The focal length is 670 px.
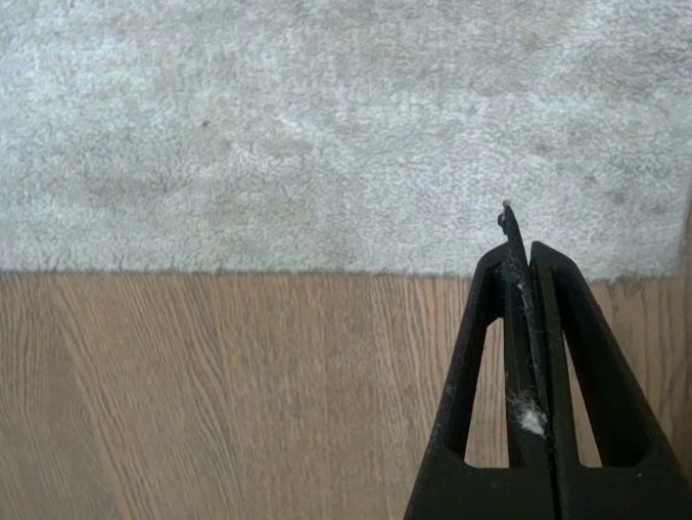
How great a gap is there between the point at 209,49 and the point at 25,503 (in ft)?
1.605

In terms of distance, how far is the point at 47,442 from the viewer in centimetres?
65.3

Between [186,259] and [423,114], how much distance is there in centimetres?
21.3

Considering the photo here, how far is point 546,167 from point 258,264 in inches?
8.88

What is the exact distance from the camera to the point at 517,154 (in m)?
0.441

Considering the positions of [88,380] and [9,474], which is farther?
[9,474]

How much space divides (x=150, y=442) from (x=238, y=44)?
362mm

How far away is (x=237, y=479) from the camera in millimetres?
621

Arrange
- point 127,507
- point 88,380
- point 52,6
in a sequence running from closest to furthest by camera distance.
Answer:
1. point 52,6
2. point 88,380
3. point 127,507

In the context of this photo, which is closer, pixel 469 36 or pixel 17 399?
pixel 469 36

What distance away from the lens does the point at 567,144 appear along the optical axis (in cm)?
43.1

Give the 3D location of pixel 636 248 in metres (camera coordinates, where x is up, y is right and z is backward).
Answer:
(0.009, 0.206, -0.445)

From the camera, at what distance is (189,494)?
2.104 ft

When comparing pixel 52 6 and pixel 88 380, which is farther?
pixel 88 380

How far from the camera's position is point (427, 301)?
0.512m

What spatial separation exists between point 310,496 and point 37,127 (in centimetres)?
37.1

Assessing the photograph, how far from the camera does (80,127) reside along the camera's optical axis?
50.9 centimetres

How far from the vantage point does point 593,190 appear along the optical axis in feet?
1.431

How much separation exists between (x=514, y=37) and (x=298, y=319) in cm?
26.8

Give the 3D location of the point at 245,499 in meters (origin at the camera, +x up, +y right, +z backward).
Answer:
(-0.222, -0.090, -0.629)

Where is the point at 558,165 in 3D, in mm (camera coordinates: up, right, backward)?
(64, 144, -436)

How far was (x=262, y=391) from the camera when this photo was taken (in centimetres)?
57.5

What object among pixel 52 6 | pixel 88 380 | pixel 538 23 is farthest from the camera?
pixel 88 380
